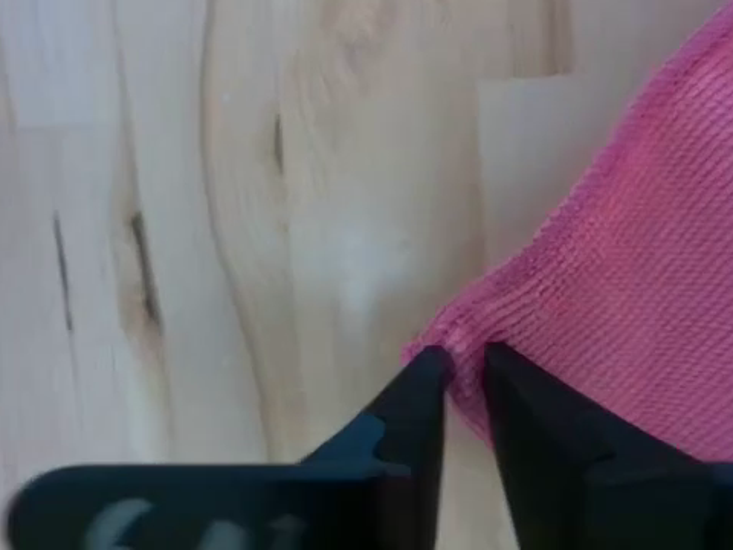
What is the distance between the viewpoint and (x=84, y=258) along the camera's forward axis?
0.123m

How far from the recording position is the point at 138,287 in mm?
121

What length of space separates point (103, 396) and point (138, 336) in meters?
0.018

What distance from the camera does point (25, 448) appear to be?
5.14 inches

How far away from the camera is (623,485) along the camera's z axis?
46 mm

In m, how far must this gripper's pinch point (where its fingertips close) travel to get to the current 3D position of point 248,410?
0.051

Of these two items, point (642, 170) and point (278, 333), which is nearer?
point (642, 170)

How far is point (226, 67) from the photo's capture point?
0.370 feet

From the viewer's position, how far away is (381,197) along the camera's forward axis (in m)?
0.108

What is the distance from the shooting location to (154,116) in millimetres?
117

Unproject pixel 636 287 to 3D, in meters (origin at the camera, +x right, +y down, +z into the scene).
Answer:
(0.052, 0.002, 0.090)

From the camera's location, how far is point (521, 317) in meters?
0.094

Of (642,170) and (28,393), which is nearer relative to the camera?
(642,170)

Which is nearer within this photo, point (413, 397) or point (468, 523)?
point (413, 397)

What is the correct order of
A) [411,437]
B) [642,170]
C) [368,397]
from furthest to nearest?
[368,397]
[642,170]
[411,437]

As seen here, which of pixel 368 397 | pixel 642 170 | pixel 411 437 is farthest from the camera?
pixel 368 397

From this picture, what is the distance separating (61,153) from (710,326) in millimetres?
144

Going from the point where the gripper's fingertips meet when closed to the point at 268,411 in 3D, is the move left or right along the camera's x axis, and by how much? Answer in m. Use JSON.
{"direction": "left", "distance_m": 0.044}

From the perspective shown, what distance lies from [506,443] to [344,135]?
7.1 centimetres

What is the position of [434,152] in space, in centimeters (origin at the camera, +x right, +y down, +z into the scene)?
(1.5, -2.6, 10.5)

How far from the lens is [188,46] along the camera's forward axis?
0.114 meters

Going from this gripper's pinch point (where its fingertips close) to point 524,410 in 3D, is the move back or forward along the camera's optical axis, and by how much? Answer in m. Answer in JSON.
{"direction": "back", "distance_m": 0.034}

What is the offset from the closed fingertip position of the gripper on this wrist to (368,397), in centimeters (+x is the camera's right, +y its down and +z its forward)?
(-2.0, 0.8, 0.5)

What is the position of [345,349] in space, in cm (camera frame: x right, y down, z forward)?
(-0.4, 1.7, 11.3)

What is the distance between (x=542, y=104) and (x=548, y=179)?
0.016m

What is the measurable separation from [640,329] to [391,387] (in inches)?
1.96
